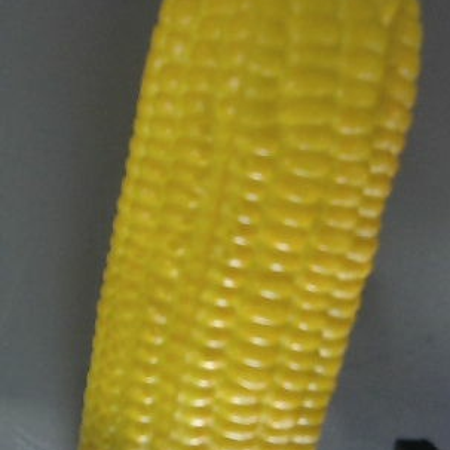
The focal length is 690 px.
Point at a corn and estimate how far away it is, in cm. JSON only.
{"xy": [275, 113], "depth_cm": 11.4}
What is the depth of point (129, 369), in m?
0.13
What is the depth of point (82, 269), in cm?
16.8
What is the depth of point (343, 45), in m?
0.11
